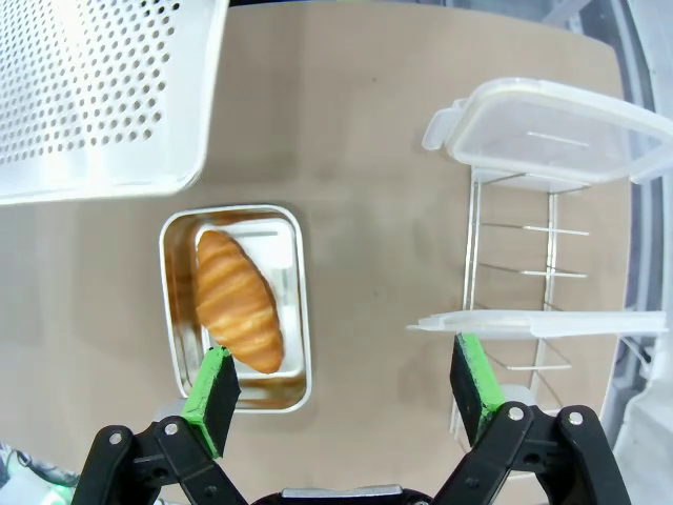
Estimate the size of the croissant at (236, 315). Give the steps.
True span ~ 12.4 cm
Endpoints: (221, 233), (246, 363)
Apparent span = sqrt((246 - 221)**2 + (363 - 233)**2) = 132 px
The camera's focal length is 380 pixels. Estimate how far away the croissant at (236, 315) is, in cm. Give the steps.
Distance = focal length * true span / apparent span = 380 * 12.4 / 132 = 35.7 cm
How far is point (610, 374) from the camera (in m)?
0.370
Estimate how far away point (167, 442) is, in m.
0.084
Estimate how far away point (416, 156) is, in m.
0.353
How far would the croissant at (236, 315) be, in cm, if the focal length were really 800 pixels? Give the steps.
Distance = focal length * true span / apparent span = 800 * 12.4 / 132 = 75.2 cm
